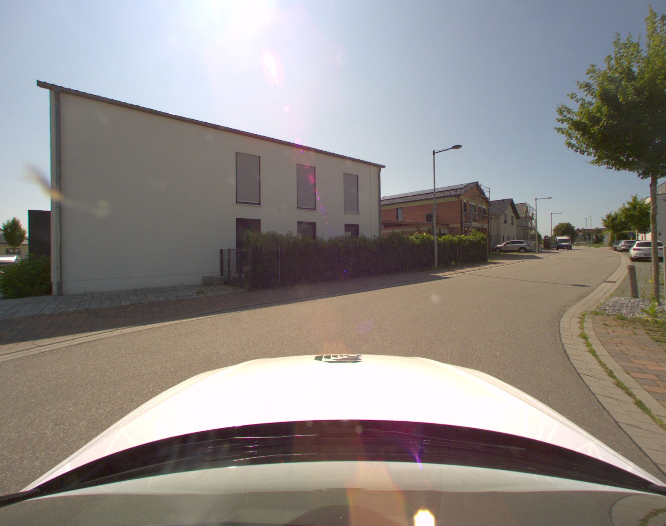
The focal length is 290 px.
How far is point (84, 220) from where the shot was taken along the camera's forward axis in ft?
28.7

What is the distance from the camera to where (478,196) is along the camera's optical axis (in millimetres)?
29909

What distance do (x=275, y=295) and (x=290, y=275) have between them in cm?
172

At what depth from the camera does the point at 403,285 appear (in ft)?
33.9

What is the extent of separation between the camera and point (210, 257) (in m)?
11.0

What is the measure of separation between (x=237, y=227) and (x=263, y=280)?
3.44 meters

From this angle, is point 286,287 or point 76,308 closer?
point 76,308

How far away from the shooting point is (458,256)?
718 inches

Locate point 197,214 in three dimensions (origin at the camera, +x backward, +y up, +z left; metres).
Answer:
(-10.74, 1.79, 5.06)

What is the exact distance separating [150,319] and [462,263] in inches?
710

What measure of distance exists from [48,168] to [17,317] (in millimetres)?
4555

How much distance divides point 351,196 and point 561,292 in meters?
9.98

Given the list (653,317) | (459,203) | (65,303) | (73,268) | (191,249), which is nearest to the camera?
(653,317)

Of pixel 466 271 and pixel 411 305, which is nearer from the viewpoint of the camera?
pixel 411 305

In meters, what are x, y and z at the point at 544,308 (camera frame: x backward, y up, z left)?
(-6.64, -1.03, -4.85)

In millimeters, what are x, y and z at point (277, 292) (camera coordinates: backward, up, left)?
(-8867, -862, 1688)

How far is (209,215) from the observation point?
36.0ft

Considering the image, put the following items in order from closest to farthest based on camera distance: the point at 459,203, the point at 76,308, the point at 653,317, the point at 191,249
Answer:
the point at 653,317, the point at 76,308, the point at 191,249, the point at 459,203

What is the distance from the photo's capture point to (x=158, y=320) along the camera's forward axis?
5872 millimetres

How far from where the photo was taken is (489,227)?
3400 cm

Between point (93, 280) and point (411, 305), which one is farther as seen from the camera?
point (93, 280)

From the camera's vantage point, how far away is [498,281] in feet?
36.3

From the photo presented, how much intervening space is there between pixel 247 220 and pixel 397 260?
7170 mm
